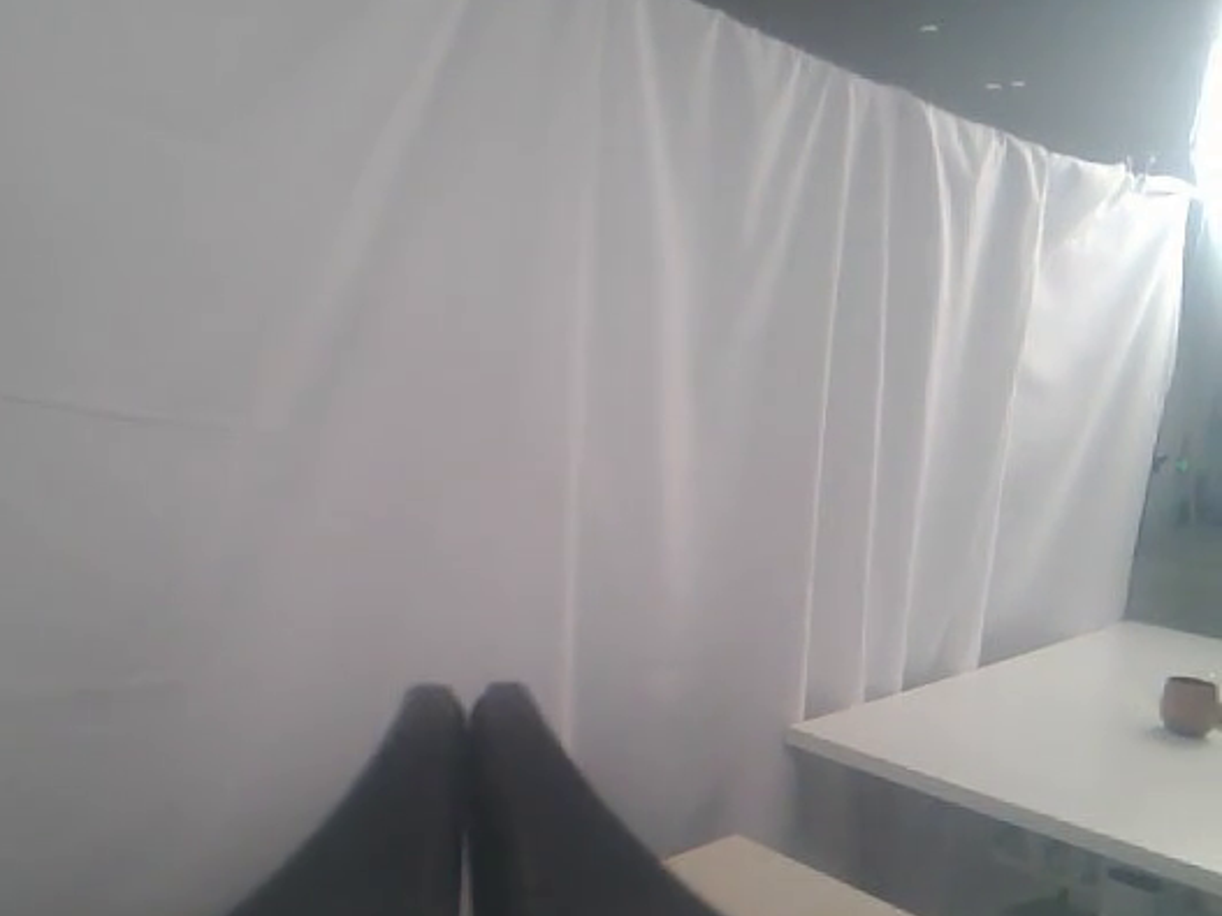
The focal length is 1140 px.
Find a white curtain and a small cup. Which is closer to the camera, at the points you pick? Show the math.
White curtain: at (318, 328), depth ≈ 99.1 cm
Small cup: at (1188, 706), depth ≈ 160.6 cm
Depths: 99.1 < 160.6
Answer: white curtain
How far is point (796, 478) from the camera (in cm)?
148.8
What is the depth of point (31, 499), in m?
0.873
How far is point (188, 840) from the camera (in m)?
1.022
